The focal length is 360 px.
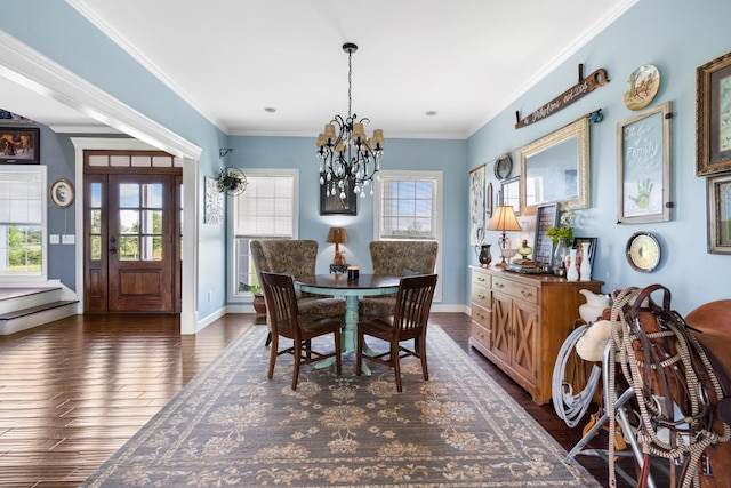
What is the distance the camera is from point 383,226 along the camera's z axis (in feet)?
18.2

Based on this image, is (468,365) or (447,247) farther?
(447,247)

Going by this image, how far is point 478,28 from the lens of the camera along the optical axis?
277 centimetres

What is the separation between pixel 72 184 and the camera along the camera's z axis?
5.22m

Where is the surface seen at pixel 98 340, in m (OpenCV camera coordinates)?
(-2.97, 1.07, 4.02)

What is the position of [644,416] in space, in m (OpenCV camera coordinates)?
(0.95, 0.58, 1.23)

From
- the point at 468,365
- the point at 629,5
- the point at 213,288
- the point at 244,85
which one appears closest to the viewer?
the point at 629,5

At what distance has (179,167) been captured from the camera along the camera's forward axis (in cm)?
531

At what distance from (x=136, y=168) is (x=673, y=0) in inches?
238

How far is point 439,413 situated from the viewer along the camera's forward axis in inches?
94.0

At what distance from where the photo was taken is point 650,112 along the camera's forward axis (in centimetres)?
219

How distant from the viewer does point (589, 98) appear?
2793mm

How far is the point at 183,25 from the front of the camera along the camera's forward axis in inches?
109

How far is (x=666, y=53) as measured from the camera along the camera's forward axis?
211 cm

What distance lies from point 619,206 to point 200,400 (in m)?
3.22

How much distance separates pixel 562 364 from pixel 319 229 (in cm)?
414

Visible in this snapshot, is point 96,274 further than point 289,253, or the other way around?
point 96,274

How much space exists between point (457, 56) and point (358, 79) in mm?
1014

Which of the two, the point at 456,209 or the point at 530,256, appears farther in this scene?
the point at 456,209

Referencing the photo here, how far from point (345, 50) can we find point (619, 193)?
2402 millimetres

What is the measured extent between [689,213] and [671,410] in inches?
50.1

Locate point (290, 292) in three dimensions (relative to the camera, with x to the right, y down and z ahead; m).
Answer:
(-0.55, 0.35, 2.65)

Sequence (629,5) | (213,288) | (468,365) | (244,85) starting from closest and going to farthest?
1. (629,5)
2. (468,365)
3. (244,85)
4. (213,288)
